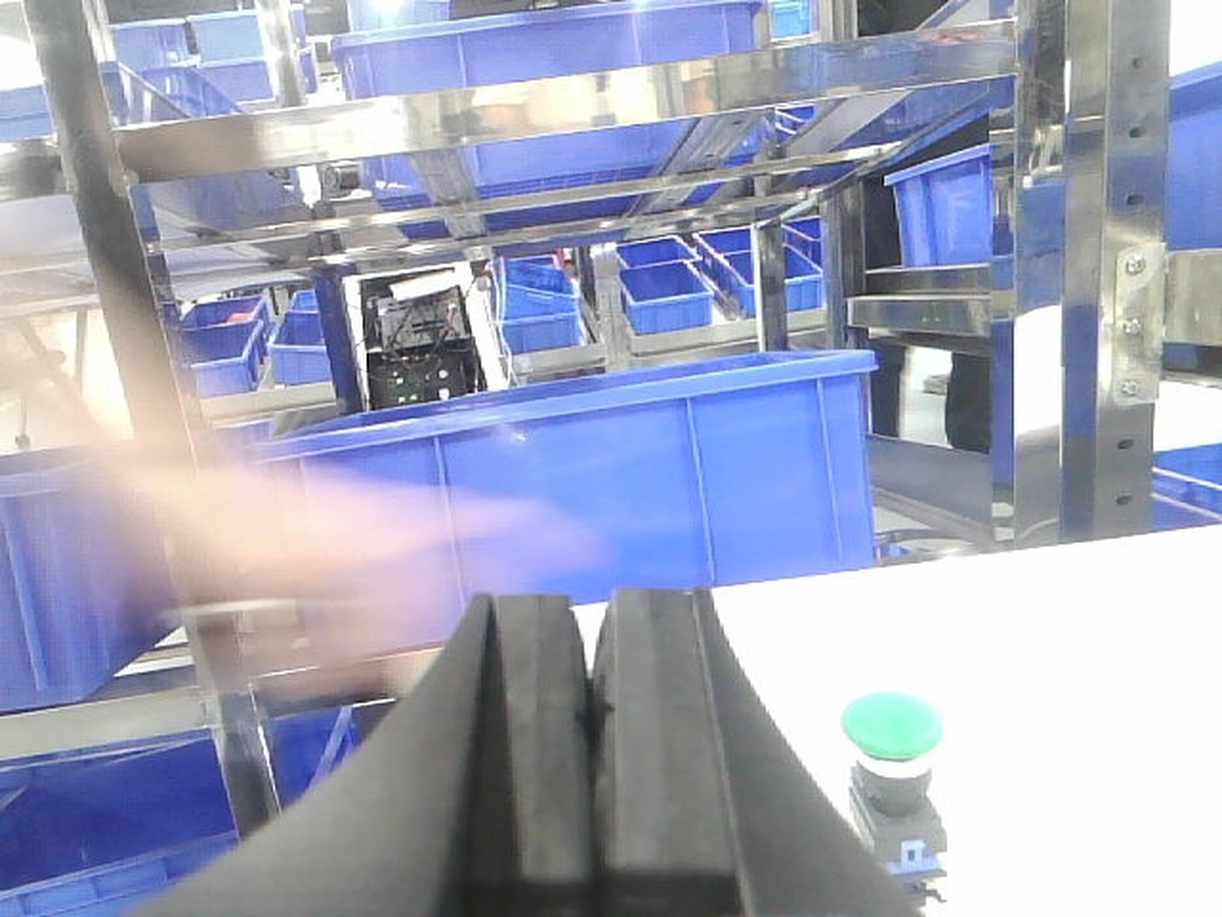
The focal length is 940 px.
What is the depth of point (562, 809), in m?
0.081
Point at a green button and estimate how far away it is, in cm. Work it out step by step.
Position in the image: (892, 734)
Edge pixels: (842, 727), (942, 727)
Apparent size = 942 - 842 = 100 px
Physical size ≈ 3.6 cm
Distance = focal length × physical size / apparent size = 940 × 3.6 / 100 = 33.8 cm
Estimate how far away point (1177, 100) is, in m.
0.799
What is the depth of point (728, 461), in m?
0.708
